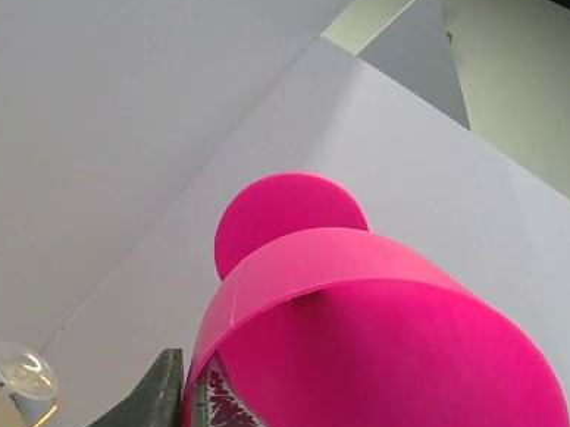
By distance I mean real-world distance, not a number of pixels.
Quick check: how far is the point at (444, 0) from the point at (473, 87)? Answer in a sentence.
The point at (444, 0) and the point at (473, 87) are 44.6 cm apart.
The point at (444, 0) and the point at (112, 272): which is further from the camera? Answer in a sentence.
Of the pair the point at (444, 0) and the point at (112, 272), the one farther out is the point at (444, 0).
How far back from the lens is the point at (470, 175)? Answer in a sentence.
Along the camera's viewing axis, the point at (470, 175) is 95.3 cm out.
